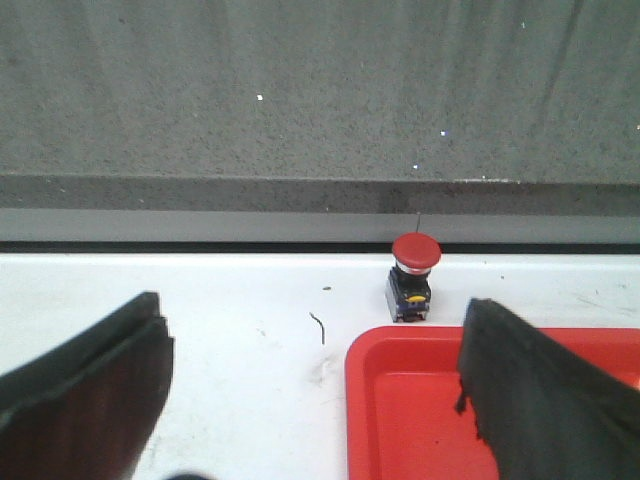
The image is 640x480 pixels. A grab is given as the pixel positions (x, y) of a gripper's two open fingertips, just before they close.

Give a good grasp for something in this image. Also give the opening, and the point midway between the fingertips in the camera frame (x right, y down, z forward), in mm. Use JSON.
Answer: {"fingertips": [[376, 267], [448, 282]], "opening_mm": 60, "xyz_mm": [76, 48, 411]}

